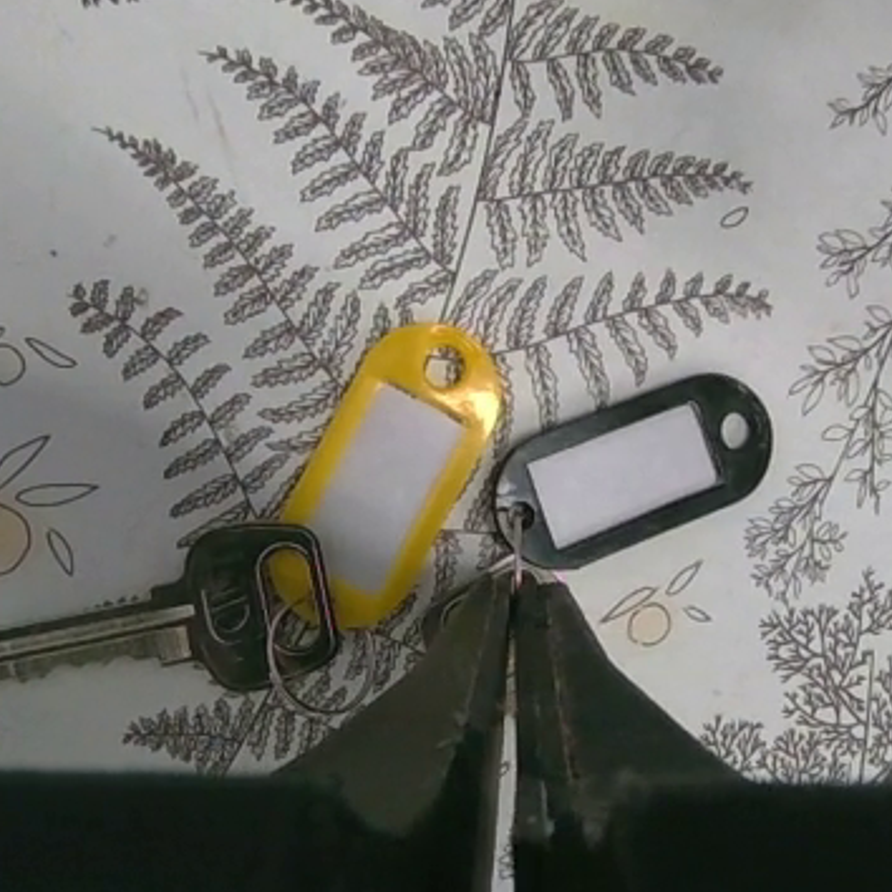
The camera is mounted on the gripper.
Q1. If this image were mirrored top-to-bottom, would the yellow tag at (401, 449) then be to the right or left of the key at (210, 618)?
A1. Right.

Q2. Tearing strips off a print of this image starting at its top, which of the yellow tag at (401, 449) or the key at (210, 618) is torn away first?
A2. The yellow tag.

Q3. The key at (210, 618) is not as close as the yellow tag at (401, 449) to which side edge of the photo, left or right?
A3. Right.

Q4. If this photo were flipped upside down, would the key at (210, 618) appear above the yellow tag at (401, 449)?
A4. Yes.

